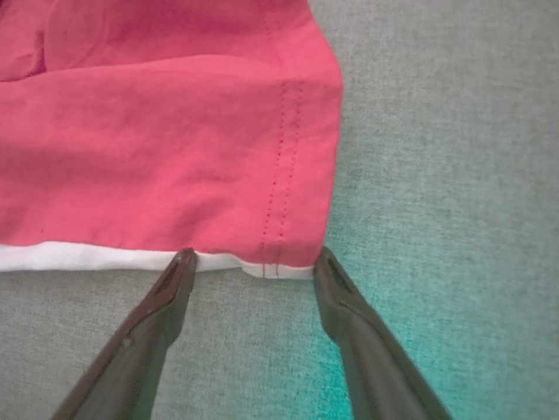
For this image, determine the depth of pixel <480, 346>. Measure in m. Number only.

0.095

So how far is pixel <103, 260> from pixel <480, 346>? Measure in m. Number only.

0.133

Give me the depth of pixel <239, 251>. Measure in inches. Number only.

3.8

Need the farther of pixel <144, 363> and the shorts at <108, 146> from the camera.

shorts at <108, 146>

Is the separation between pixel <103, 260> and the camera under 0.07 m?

no

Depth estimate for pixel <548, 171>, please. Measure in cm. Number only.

11.1

